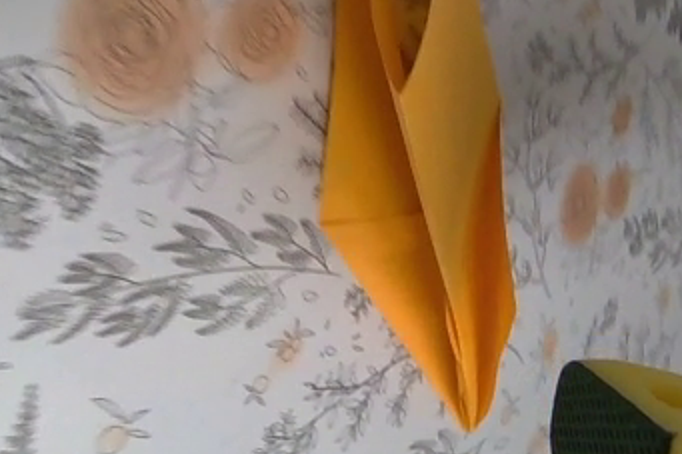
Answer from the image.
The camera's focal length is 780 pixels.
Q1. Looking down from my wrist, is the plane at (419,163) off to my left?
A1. No.

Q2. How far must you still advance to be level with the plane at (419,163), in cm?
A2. 14.7 centimeters.

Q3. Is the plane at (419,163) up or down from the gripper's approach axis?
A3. Down.

